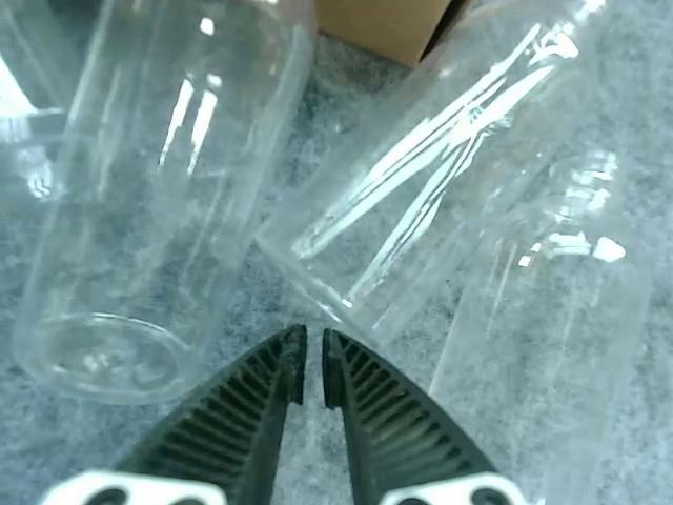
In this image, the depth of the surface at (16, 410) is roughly 12.2 centimetres.
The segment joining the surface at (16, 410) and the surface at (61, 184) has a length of 6.0 centimetres.
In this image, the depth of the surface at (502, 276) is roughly 14.0 centimetres.
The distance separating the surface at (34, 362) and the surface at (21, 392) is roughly 0.8 centimetres.
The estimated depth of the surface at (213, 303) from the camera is 13.1 centimetres.
